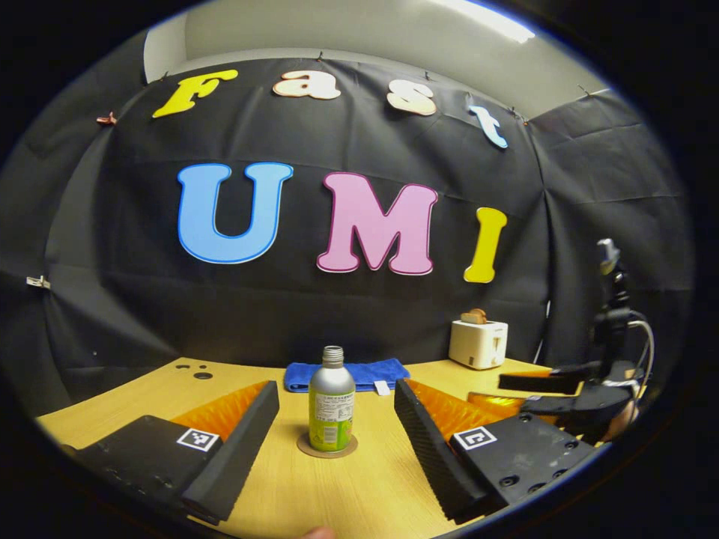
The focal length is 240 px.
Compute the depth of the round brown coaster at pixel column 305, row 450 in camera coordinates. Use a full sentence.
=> By my estimate, the round brown coaster at pixel column 305, row 450 is 25.3 centimetres from the camera.
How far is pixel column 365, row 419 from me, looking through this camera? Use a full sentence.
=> Pixel column 365, row 419 has a depth from the camera of 37.7 centimetres.
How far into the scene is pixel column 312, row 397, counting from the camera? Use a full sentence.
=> By my estimate, pixel column 312, row 397 is 26.8 centimetres from the camera.
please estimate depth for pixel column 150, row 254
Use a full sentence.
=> Along the camera's viewing axis, pixel column 150, row 254 is 46.6 centimetres out.
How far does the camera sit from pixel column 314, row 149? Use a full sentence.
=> The estimated depth of pixel column 314, row 149 from the camera is 59.7 centimetres.
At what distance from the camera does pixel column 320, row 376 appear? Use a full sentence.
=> The camera is separated from pixel column 320, row 376 by 27.3 centimetres.
